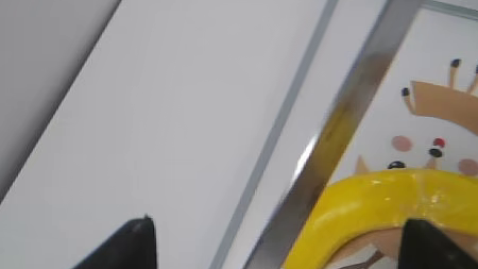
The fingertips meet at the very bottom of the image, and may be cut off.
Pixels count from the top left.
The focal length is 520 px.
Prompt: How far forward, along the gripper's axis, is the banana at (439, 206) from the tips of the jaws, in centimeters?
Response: 15.8 centimeters

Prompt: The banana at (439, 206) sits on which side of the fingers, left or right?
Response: right

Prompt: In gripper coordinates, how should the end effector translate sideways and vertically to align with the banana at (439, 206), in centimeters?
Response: 9.4 centimeters right; 7.5 centimeters down

